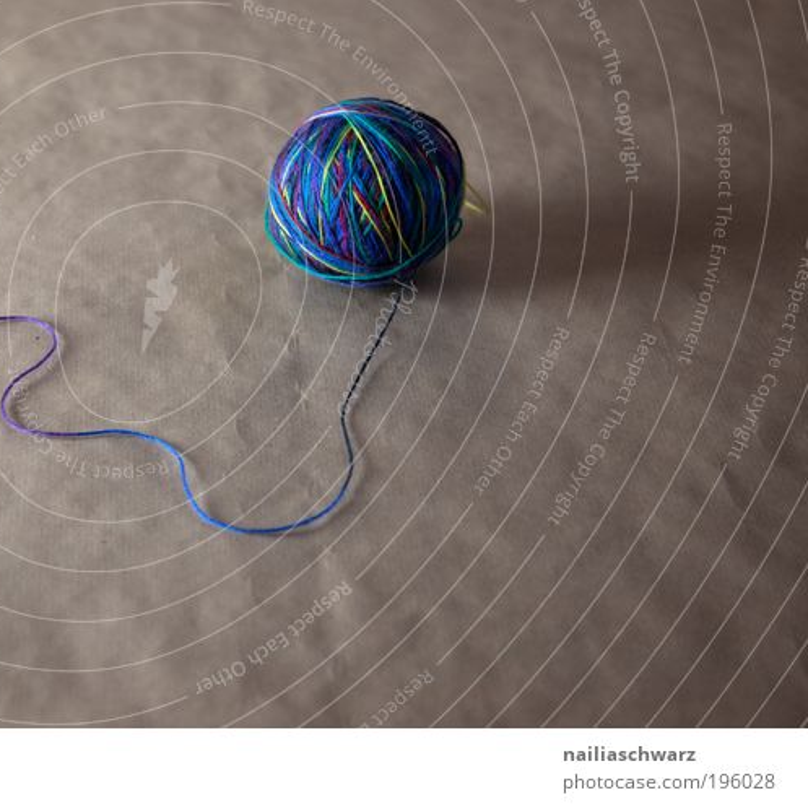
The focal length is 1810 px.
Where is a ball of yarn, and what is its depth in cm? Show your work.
Location: (366, 192)
Edge pixels: (267, 234), (459, 150)
Apparent size = √((459 − 267)² + (234 − 150)²) = 210 px
Physical size ≈ 7.3 cm
Depth = focal length × physical size / apparent size = 1810 × 7.3 / 210 = 62.9 cm
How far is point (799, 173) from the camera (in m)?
0.724
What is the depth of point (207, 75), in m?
0.762
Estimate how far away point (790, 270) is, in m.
0.682
